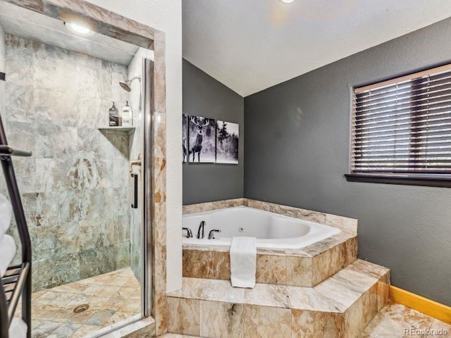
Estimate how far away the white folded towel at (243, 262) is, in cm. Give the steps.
Endpoints: (243, 236), (243, 288)
Physical size ~ 38.8 cm
Size in the image = 288 - 236 = 52 px
Focal length ~ 230 px
Distance from the camera = focal length * physical size / size in the image = 230 * 38.8 / 52 = 171.6 cm
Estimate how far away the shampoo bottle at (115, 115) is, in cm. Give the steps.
Endpoints: (113, 101), (114, 126)
Physical size ~ 26.0 cm
Size in the image = sqrt((114 - 113)**2 + (126 - 101)**2) = 25 px
Distance from the camera = focal length * physical size / size in the image = 230 * 26.0 / 25 = 239.2 cm
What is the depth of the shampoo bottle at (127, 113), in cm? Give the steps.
Endpoints: (127, 100), (127, 126)
Physical size ~ 26.3 cm
Size in the image = 126 - 100 = 26 px
Distance from the camera = focal length * physical size / size in the image = 230 * 26.3 / 26 = 232.7 cm
